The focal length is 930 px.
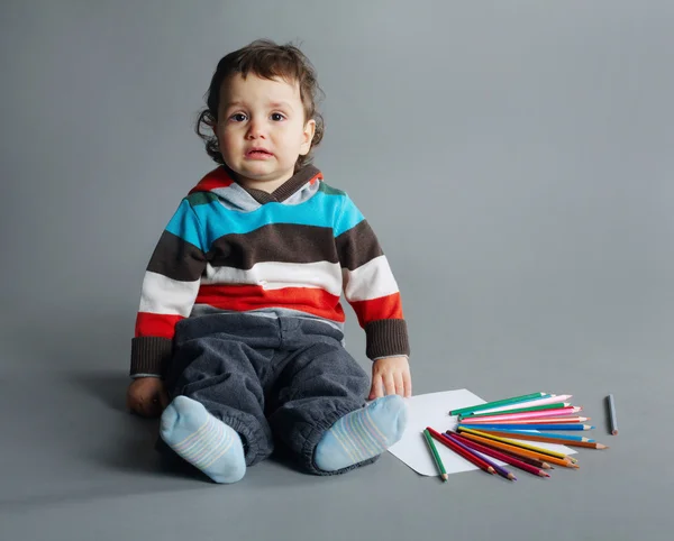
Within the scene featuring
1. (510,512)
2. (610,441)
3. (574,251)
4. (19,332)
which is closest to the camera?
(510,512)

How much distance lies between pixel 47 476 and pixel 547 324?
122 cm

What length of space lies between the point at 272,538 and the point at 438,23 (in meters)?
1.99

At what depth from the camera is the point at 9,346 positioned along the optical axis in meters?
2.09

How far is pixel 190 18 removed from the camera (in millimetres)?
2717

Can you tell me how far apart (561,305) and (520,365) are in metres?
0.39

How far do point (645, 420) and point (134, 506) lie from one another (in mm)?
918

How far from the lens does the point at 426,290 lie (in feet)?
7.95

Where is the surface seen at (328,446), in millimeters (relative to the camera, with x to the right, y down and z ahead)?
(-13, 269, 1424)

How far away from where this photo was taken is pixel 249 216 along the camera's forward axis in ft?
5.77

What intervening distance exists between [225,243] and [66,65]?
1.24 metres

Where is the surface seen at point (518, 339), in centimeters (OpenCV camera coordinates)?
(41, 16, 212)

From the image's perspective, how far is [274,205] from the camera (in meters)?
1.77

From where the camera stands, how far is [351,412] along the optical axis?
1444 mm

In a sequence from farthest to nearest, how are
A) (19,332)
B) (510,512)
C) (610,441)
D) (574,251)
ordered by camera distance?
(574,251) > (19,332) > (610,441) > (510,512)

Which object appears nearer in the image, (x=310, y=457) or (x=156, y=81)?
(x=310, y=457)

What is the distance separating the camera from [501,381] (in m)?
1.89

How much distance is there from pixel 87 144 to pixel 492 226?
1.20m

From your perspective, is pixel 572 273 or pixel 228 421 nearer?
pixel 228 421

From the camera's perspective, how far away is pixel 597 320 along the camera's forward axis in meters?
2.21

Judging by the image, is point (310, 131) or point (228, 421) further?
point (310, 131)

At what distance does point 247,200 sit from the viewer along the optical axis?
177 cm

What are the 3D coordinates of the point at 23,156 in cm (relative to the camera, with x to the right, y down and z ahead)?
(-90, -33, 265)
